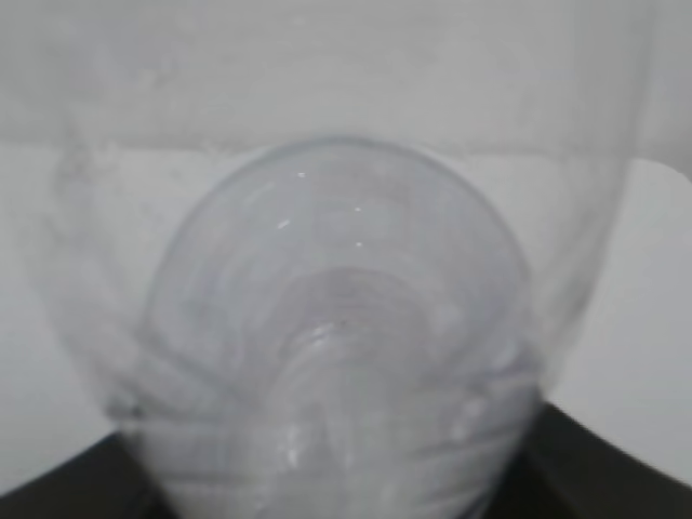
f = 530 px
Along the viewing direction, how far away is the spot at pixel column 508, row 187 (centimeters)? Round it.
39 centimeters
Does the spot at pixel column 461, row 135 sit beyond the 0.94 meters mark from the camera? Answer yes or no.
No
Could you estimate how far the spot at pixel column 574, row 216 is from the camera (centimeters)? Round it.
36 centimeters
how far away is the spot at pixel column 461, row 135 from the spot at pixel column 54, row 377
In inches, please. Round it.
12 inches
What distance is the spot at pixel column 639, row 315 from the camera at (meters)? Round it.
0.30 meters
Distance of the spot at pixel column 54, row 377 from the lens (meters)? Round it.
0.25 meters
